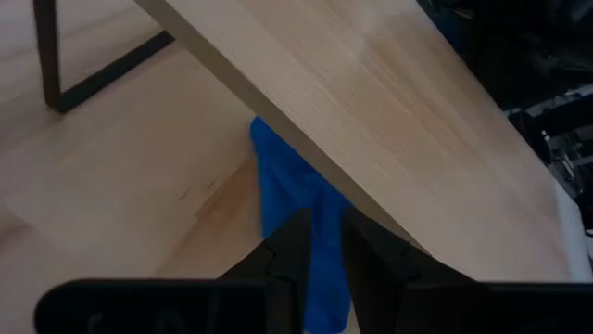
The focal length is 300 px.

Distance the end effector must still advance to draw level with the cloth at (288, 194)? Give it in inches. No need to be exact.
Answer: Approx. 6 inches
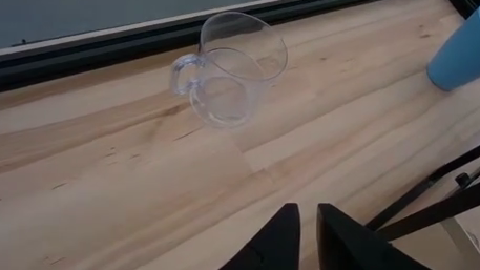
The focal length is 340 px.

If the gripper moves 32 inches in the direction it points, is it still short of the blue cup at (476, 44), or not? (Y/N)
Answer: N
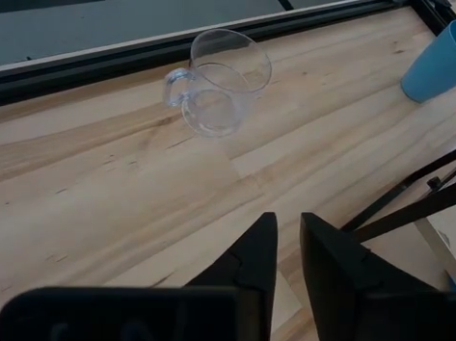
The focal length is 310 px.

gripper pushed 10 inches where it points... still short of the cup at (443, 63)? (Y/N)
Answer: Y
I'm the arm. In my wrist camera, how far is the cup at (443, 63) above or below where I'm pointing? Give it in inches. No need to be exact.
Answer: Up 2 inches
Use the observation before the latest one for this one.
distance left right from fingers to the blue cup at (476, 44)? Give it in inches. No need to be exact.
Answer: Right 9 inches
